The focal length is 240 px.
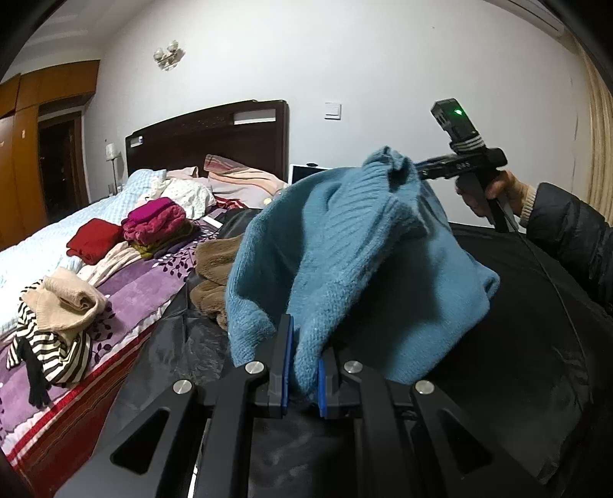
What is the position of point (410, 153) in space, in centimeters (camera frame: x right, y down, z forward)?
(54.1, -54.6, 100.0)

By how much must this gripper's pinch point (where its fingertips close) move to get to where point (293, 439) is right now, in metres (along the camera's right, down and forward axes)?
(-0.006, 0.103, 0.017)

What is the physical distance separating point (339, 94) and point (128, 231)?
1192mm

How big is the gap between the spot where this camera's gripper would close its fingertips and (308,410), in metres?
0.10

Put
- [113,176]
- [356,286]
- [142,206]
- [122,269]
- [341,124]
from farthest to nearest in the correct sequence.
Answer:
[113,176]
[341,124]
[142,206]
[122,269]
[356,286]

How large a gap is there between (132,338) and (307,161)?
115.9 centimetres

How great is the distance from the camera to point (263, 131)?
3.864ft

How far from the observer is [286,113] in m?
1.11

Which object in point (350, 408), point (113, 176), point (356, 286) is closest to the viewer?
point (350, 408)

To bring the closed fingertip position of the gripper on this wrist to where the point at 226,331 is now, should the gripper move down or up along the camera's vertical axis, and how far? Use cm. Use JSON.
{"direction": "down", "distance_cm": 3.9}

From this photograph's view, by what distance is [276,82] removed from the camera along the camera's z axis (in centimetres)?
104.4

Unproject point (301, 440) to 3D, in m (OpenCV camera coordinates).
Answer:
(0.000, 0.138, 0.147)

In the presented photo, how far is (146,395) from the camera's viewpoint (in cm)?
15.6

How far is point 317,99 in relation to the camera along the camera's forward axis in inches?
40.67

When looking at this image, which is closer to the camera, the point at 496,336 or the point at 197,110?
the point at 496,336

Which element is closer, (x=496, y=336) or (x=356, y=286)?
(x=356, y=286)

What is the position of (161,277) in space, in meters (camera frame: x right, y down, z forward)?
(-0.501, 0.051, 0.736)

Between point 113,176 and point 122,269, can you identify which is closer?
point 122,269

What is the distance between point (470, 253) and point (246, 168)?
1172mm

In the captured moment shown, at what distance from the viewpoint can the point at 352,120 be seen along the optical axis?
3.377ft

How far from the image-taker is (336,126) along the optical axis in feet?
3.52

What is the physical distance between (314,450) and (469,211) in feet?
4.23

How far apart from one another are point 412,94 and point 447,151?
33.7 cm

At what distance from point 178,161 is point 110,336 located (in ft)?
4.67

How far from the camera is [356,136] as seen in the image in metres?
1.06

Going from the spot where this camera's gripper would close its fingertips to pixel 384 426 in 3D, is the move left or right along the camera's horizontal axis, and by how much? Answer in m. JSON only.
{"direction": "right", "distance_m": 0.022}

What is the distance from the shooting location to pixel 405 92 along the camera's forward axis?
863 millimetres
